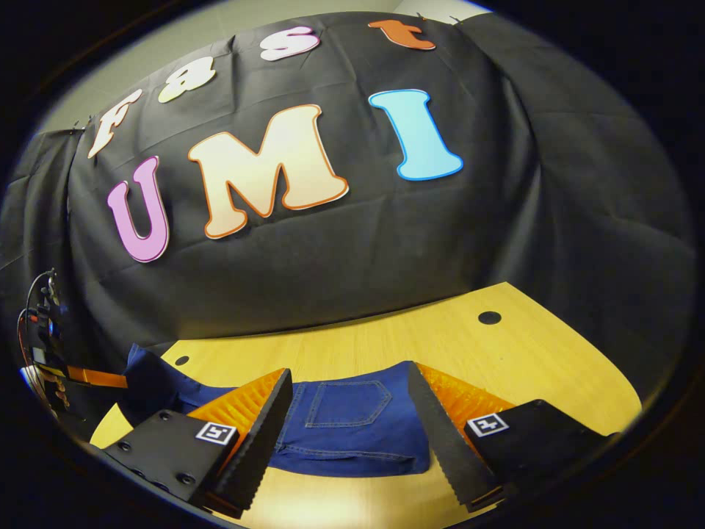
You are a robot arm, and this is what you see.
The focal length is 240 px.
Not the pixel distance, the real one: how far is the spot at x=490, y=199 from the spot at x=398, y=174?
Answer: Best guess: 270 millimeters.
does the spot at x=303, y=303 exceed 300 millimeters in distance from the camera
Answer: yes
Checking: how far is the spot at x=490, y=199 from my camera right now?
Answer: Roughly 539 millimeters from the viewpoint.
